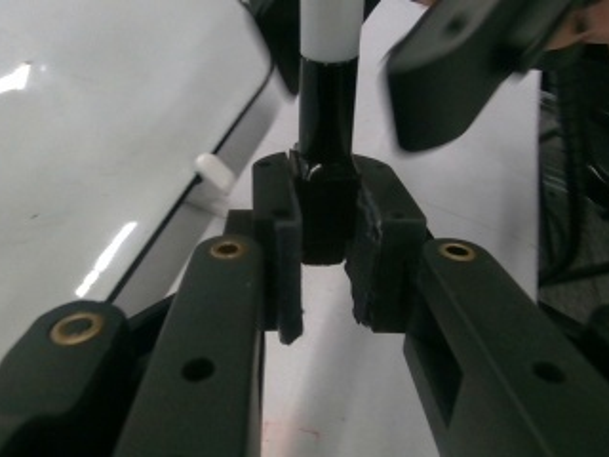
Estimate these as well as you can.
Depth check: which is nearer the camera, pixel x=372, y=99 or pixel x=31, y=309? pixel x=31, y=309
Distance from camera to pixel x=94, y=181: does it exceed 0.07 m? yes
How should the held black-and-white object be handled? Grip it firmly but gently so it doesn't slip or get crushed.
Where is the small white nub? At the edge of the glossy white panel
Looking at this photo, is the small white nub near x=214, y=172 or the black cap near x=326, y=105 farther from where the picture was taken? small white nub
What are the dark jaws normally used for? Gripping and holding objects
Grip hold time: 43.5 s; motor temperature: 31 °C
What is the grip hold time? 43.5 s
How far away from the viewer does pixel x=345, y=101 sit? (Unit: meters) 0.101
